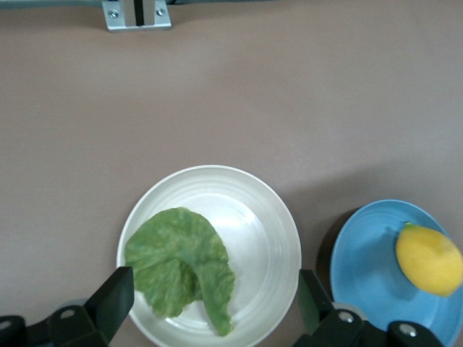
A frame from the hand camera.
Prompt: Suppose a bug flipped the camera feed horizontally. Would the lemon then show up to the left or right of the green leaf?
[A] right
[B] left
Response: B

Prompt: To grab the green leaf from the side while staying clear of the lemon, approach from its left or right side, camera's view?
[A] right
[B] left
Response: B

